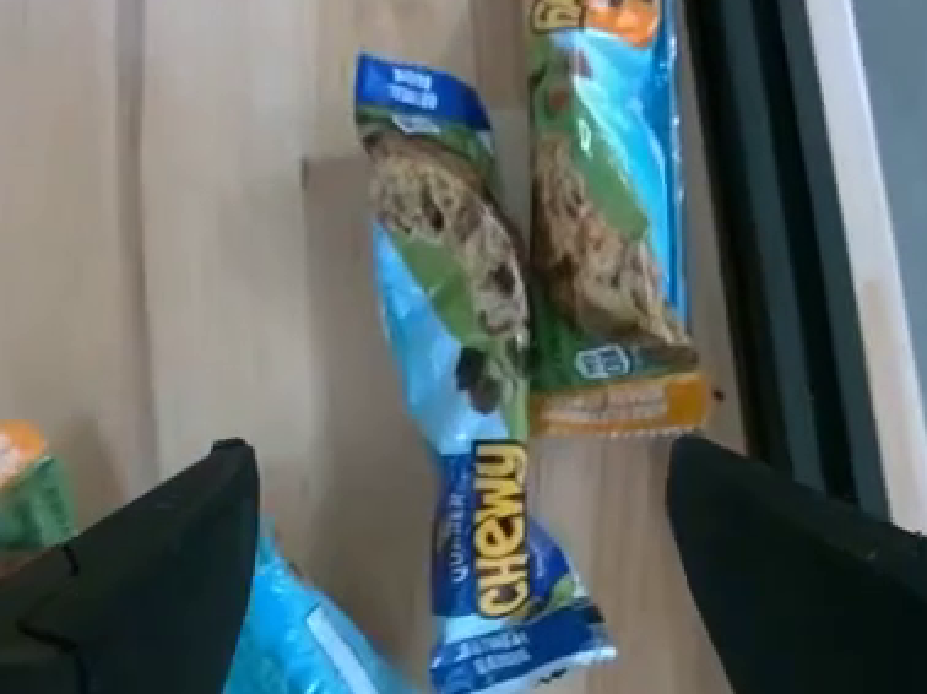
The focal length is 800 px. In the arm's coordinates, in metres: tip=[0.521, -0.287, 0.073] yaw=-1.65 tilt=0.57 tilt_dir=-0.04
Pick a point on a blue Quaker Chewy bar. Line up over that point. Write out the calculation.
Blue Quaker Chewy bar: pixel (518, 619)
Spot straight below the gripper: (468, 488)
Gap right in the image ≈ 0.010 m
Gap up in the image ≈ -0.024 m
Image right, in the arm's axes = (cos(yaw), sin(yaw)) = (cos(-1.65), sin(-1.65)) = (-0.079, -0.997)
Image up, in the arm's axes = (-sin(yaw), cos(yaw)) = (0.997, -0.079)
Move = gap right × image right + gap up × image up = 0.010 × (-0.079, -0.997) + (-0.024) × (0.997, -0.079) = (-0.025, -0.008) m
New position = tip + move = (0.521, -0.287) + (-0.025, -0.008) = (0.496, -0.295) m
Distance to move = √((-0.025)² + (-0.008)²) = 0.026 m
Lined up before moving (within 0.02 m)? 0.026 ≥ 0.02, so no
